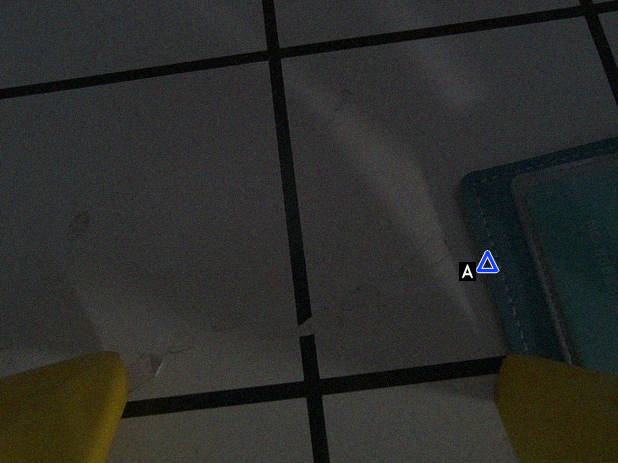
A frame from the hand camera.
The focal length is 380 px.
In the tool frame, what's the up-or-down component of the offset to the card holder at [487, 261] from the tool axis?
up 0.8 in
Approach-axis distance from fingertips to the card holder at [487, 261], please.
about 0.7 in
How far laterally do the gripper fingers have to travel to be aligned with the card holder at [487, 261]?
right 1.8 in
